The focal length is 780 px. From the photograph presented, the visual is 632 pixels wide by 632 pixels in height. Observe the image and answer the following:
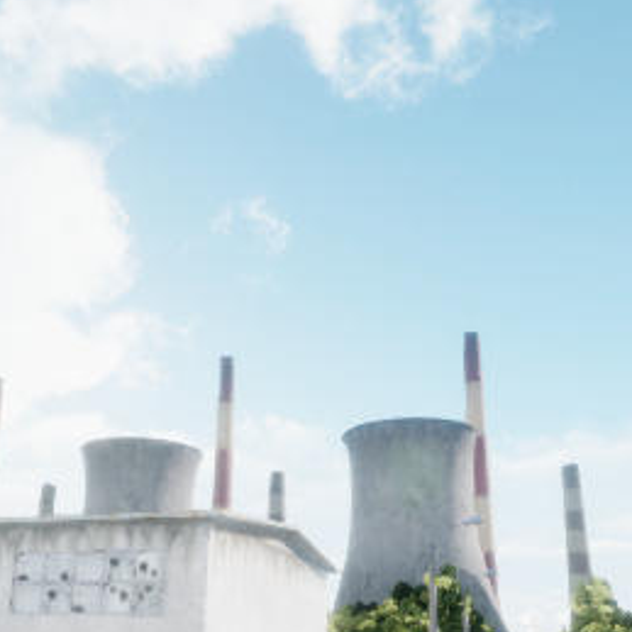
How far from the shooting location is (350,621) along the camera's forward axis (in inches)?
2202

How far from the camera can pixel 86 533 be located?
24641 mm

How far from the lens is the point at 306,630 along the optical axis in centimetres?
3334

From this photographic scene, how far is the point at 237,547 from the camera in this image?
26.1 meters

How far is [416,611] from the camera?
5431 cm

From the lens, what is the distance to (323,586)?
37.2 meters
